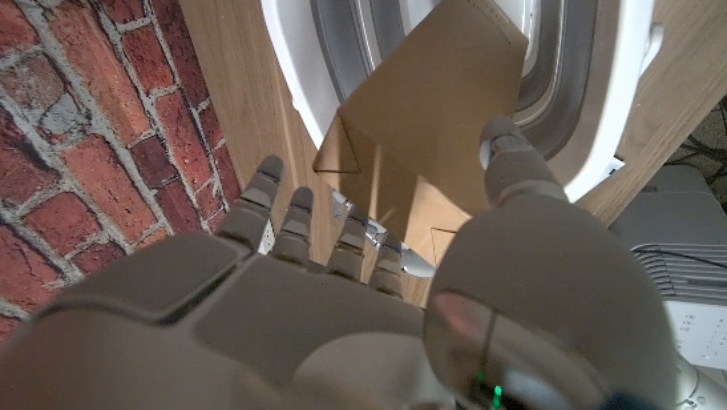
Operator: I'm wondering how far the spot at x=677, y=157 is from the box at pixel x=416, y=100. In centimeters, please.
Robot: Approx. 141.4 centimeters
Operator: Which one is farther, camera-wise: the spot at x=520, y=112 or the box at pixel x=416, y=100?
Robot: The spot at x=520, y=112
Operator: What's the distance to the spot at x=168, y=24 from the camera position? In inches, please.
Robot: Approx. 19.2 inches
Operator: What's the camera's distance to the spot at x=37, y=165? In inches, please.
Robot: Approx. 15.8 inches
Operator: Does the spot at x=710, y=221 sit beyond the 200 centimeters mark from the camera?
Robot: No
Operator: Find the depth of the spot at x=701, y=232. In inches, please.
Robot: Approx. 33.3 inches
